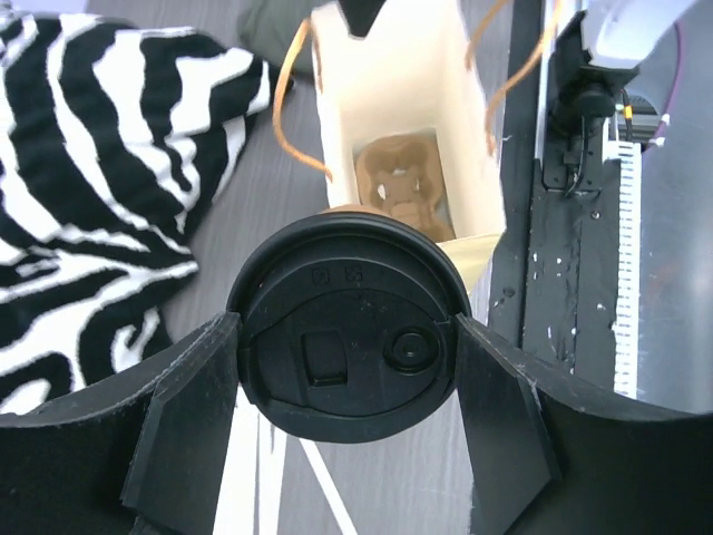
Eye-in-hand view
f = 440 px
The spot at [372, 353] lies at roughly 141 millimetres from the camera.
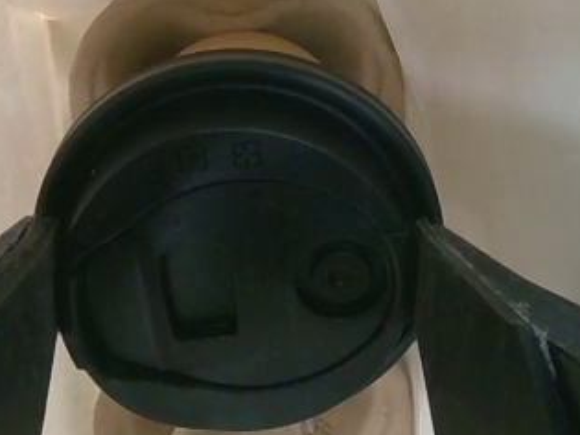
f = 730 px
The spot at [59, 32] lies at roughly 256 millimetres from the camera.
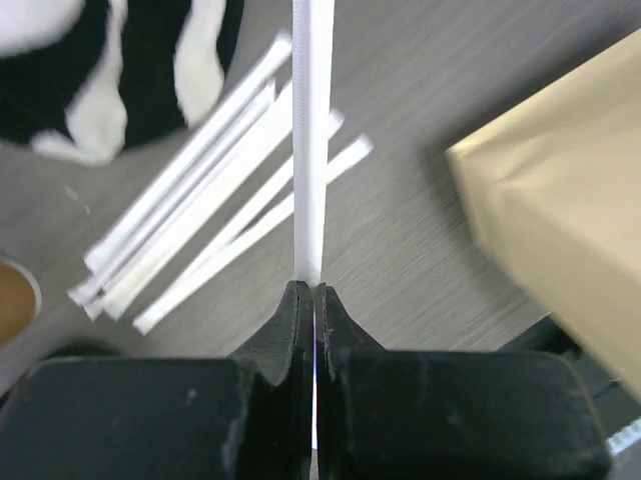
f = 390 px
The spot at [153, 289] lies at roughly 325 millimetres from the camera.
